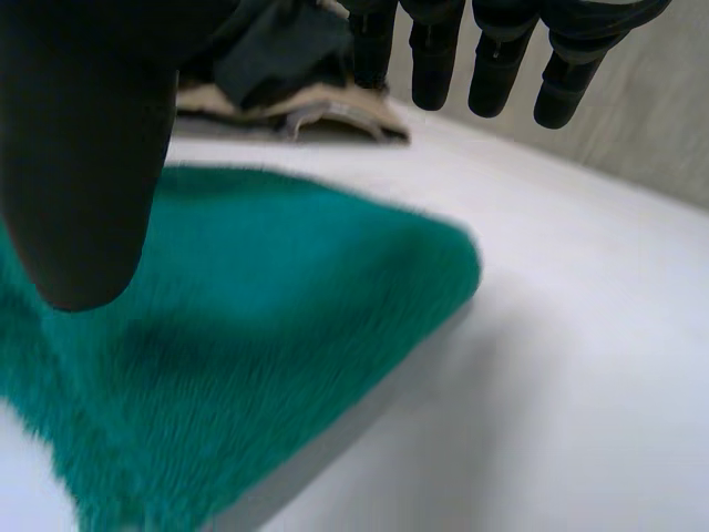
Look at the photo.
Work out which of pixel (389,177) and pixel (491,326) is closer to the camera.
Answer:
Pixel (491,326).
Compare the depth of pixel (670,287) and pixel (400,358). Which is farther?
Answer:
Pixel (670,287).
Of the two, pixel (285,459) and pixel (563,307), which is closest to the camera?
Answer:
Pixel (285,459).
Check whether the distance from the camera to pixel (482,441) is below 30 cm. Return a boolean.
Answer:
True
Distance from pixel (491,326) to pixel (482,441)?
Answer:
Approx. 8.1 cm.
